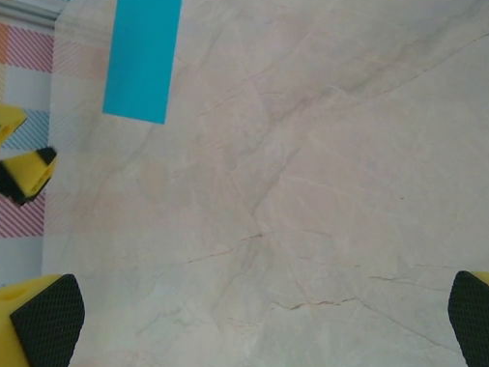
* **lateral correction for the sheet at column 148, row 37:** left
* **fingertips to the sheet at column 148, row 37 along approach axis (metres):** 0.379
